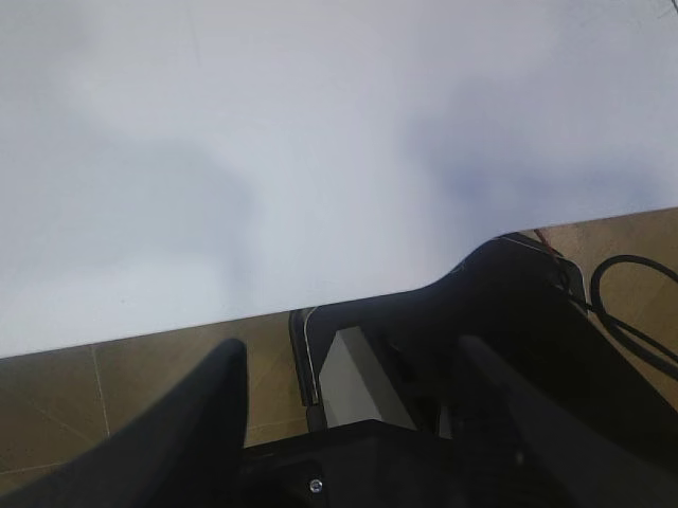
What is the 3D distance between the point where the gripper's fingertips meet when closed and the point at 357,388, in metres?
0.669

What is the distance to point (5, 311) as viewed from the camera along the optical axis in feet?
0.926

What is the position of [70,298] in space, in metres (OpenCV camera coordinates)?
(-0.147, 0.034, 0.286)

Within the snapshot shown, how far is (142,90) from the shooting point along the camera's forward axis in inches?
11.20

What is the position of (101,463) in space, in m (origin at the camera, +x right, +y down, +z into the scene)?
(-0.033, 0.031, 0.072)

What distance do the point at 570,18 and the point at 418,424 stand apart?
19.80 inches

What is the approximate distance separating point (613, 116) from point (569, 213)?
0.064 metres

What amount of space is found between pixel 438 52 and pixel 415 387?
49.8 cm

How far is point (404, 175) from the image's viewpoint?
1.001 ft

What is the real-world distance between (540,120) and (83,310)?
0.284 m

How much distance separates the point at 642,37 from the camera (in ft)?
1.039

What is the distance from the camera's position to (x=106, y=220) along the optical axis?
0.286m

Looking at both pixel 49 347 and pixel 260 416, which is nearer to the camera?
pixel 49 347

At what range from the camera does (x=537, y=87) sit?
31.1 centimetres

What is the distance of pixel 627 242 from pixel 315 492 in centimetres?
126.8

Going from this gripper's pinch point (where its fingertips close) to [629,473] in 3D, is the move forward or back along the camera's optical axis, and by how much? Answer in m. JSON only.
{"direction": "back", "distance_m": 0.053}

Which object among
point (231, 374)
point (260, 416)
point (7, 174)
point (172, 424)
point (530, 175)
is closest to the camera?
point (172, 424)

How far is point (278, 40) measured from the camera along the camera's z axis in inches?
11.46

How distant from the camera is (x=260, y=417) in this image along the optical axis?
1.237 meters

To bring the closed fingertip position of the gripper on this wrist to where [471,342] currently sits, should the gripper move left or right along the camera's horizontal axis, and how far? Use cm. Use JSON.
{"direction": "right", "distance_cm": 2.6}

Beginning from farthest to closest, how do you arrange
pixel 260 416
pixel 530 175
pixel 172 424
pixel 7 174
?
pixel 260 416, pixel 530 175, pixel 7 174, pixel 172 424

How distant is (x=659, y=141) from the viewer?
32.3 cm

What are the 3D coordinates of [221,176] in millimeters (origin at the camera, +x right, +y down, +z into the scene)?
(-66, -34, 292)

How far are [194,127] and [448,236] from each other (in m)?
0.159

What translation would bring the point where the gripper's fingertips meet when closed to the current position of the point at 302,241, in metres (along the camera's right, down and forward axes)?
(-0.024, -0.029, 0.180)

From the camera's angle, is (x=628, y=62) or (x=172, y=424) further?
(x=628, y=62)

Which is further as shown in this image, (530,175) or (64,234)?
(530,175)
